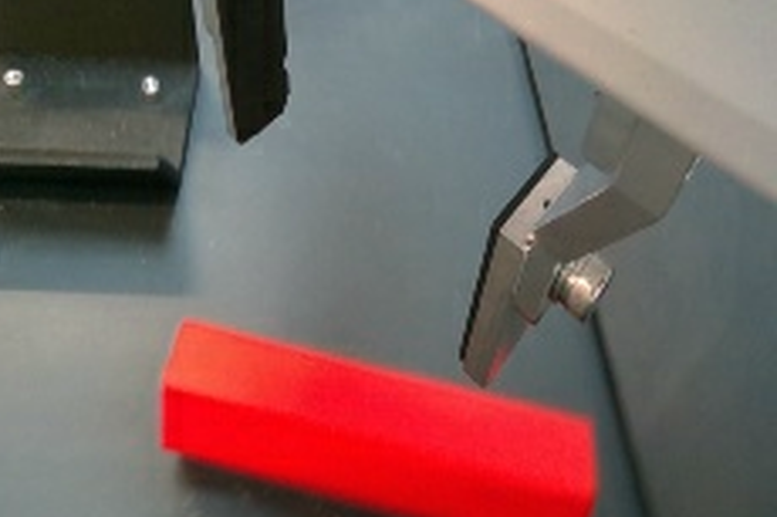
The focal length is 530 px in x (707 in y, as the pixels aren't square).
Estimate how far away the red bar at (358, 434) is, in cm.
17.6
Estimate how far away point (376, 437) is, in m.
0.179
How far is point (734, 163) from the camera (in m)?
0.063
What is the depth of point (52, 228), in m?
0.257
